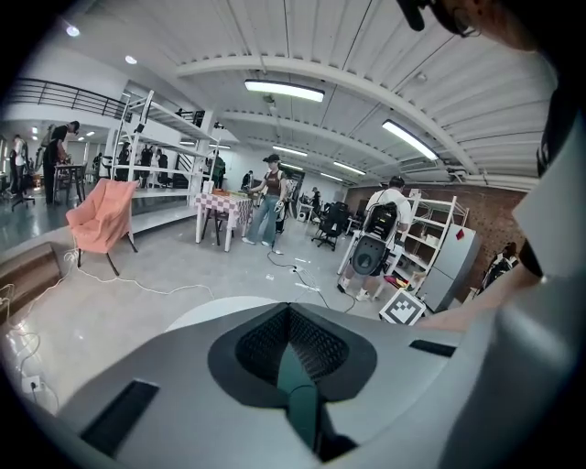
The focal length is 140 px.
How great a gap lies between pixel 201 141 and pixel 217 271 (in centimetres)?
308.3

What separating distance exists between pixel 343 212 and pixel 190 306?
3139 millimetres

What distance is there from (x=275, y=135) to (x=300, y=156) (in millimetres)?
1152

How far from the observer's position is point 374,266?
137.7cm

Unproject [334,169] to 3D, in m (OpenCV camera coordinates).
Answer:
(1.628, -2.349, 4.531)

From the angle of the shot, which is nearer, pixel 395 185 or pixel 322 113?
pixel 395 185

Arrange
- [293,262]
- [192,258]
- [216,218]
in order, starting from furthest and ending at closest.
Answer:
[293,262] → [216,218] → [192,258]

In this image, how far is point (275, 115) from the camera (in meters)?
2.56

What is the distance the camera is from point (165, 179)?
3.12 m

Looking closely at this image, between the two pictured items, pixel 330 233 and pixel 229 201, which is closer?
pixel 229 201

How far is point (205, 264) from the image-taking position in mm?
1538

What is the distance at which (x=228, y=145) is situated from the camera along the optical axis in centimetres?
469.2

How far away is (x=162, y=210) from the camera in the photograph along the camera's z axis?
2266 millimetres

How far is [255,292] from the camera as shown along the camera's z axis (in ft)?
4.46

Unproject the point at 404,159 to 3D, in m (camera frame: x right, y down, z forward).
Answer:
(3.028, -1.971, 2.743)

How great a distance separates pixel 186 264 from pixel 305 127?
375.6cm

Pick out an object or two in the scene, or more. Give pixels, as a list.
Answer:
- pink chair [98,223]

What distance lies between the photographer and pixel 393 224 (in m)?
1.23
